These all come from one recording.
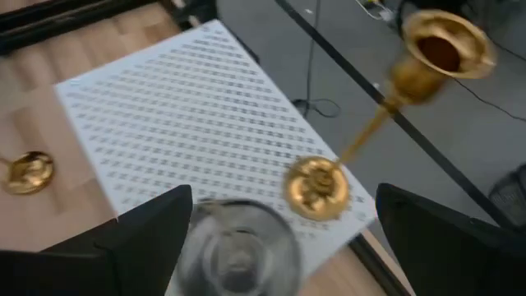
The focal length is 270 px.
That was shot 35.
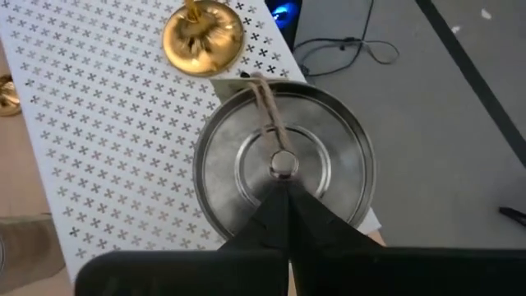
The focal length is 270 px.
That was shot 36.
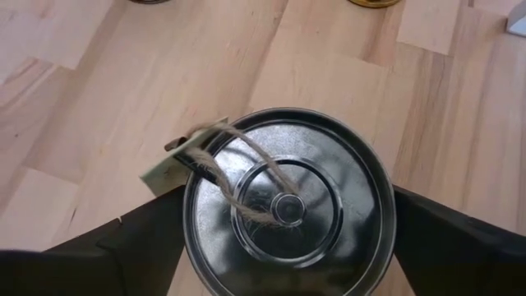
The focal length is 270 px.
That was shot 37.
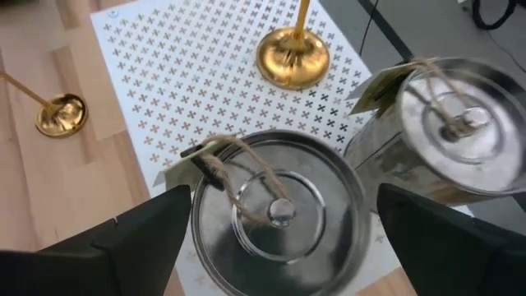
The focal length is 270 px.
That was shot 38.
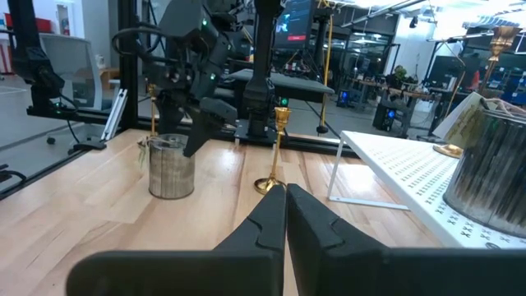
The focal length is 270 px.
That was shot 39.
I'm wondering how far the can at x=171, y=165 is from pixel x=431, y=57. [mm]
4961 mm
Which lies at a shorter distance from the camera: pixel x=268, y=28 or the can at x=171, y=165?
the can at x=171, y=165
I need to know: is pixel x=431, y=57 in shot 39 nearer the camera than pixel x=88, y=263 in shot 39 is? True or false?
false
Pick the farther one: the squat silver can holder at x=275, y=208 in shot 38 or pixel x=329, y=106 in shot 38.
pixel x=329, y=106 in shot 38
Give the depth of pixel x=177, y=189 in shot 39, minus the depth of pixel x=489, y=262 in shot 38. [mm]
383 mm
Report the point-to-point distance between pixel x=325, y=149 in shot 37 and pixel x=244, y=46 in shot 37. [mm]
141 mm
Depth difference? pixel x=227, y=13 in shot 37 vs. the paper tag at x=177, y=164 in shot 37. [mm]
121 mm
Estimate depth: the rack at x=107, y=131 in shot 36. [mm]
210 mm
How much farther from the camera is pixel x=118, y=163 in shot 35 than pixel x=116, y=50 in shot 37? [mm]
60 mm
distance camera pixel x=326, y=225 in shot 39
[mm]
71 mm
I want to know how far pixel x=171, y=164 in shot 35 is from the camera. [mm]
275 mm
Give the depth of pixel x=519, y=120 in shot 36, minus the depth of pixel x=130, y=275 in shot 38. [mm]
1129 mm
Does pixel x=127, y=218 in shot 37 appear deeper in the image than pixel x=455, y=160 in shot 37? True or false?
false
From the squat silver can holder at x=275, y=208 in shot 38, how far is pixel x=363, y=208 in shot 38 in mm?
38 mm
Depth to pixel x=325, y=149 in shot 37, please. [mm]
101 mm
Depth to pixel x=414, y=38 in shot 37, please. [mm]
212 mm
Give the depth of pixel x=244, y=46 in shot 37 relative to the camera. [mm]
211 mm
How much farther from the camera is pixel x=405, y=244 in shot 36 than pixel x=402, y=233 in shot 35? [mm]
1026 mm
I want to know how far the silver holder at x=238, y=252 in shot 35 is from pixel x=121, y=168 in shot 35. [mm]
145 mm
